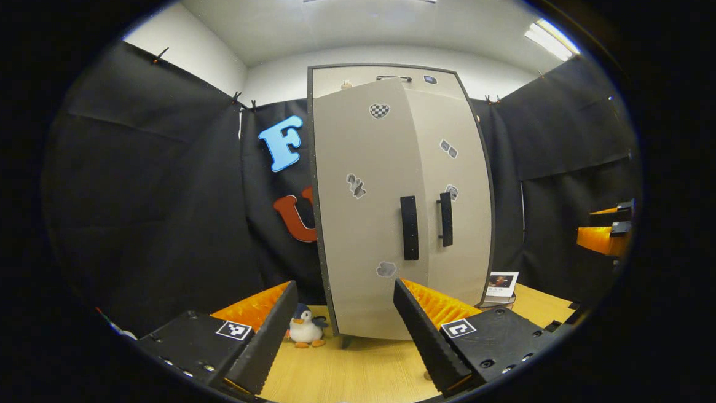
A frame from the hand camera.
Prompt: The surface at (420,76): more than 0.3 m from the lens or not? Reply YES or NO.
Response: YES

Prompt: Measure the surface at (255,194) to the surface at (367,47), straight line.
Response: 1.68 m

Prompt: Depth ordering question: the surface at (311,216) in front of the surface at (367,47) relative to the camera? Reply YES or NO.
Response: YES

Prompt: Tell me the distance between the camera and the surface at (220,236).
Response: 0.72 m

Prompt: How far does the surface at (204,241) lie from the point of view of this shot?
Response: 0.62 m

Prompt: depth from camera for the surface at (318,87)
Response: 0.45 m

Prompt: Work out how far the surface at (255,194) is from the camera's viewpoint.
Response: 0.95 m

